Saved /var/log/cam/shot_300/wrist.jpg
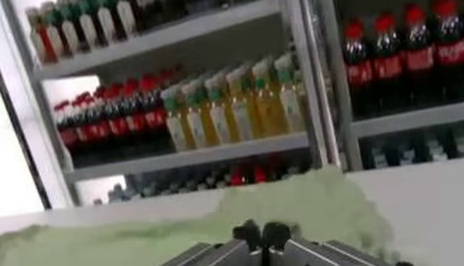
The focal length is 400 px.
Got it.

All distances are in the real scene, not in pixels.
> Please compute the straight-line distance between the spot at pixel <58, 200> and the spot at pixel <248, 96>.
About 1.75 m
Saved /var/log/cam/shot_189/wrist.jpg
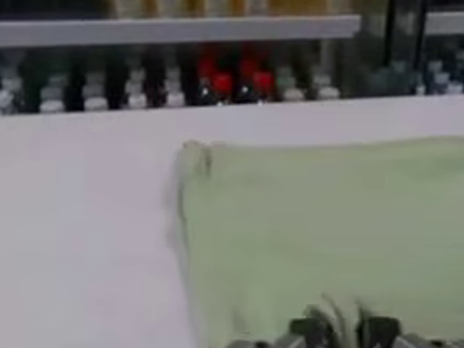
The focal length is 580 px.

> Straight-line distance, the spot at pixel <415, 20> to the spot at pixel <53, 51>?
About 0.70 m
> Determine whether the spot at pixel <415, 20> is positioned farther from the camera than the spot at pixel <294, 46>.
Nope
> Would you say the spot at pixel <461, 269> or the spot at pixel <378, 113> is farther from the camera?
The spot at pixel <378, 113>
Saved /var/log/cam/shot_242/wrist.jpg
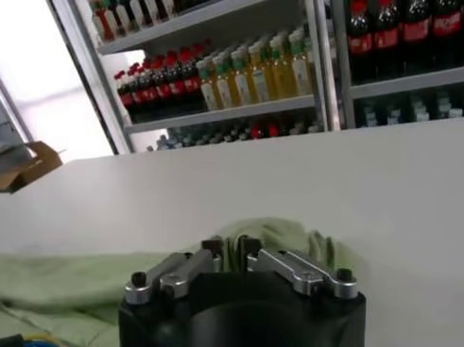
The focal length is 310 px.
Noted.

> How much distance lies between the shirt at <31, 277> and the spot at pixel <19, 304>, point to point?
About 0.04 m
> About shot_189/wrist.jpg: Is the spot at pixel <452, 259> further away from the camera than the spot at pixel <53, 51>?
Nope
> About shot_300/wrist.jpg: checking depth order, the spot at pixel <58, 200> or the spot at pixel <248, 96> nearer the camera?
The spot at pixel <248, 96>
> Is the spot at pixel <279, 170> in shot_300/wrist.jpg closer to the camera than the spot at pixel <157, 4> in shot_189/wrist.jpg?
Nope
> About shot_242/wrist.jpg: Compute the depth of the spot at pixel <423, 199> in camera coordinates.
About 0.35 m
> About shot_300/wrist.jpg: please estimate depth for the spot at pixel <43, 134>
About 2.29 m
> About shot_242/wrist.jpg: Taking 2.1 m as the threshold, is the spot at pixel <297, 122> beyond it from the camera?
Nope
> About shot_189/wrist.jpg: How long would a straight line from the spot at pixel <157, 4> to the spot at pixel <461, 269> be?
About 0.80 m
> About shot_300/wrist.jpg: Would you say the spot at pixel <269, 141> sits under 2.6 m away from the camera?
Yep
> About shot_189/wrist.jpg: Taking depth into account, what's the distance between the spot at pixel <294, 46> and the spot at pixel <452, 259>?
About 0.96 m
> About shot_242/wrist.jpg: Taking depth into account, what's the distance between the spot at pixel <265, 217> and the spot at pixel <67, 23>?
About 2.38 m
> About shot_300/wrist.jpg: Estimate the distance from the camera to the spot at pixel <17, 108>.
About 2.34 m
